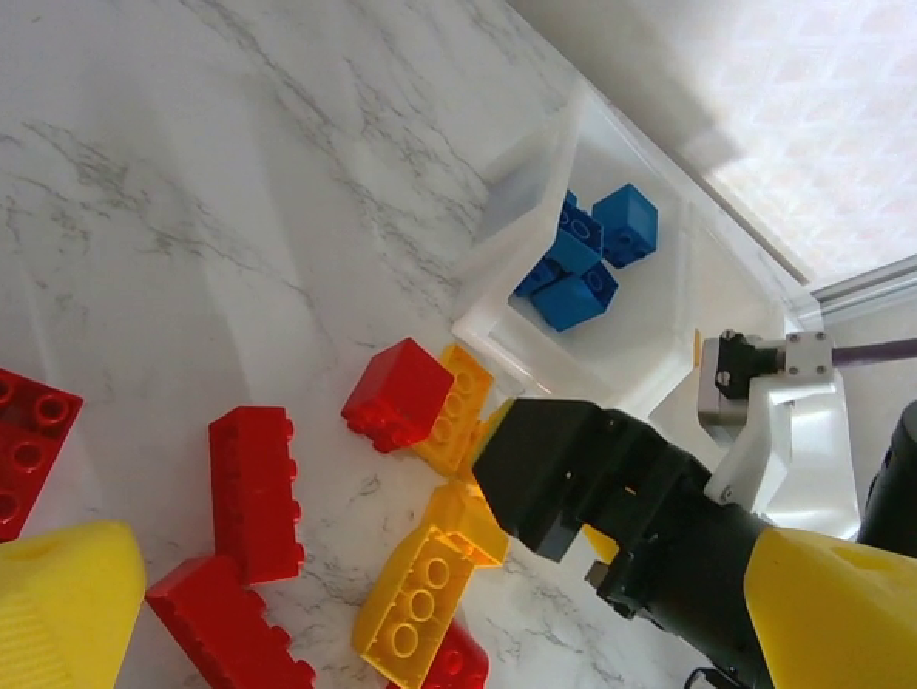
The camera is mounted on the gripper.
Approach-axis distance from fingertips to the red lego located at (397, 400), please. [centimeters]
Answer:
15.8 cm
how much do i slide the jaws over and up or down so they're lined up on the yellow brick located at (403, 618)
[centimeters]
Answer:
left: 1.7 cm; down: 14.4 cm
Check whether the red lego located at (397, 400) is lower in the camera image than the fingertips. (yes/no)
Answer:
no
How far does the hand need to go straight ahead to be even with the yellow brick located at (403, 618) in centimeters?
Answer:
10.0 cm
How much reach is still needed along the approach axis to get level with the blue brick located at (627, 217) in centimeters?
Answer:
31.3 cm
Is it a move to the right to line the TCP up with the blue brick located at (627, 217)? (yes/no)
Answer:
yes
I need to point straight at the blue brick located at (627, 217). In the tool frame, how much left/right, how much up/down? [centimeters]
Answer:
right: 11.3 cm; down: 3.2 cm
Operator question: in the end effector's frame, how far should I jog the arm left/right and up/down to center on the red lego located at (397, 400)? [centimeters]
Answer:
left: 2.2 cm; down: 7.2 cm
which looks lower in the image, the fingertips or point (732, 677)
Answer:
point (732, 677)
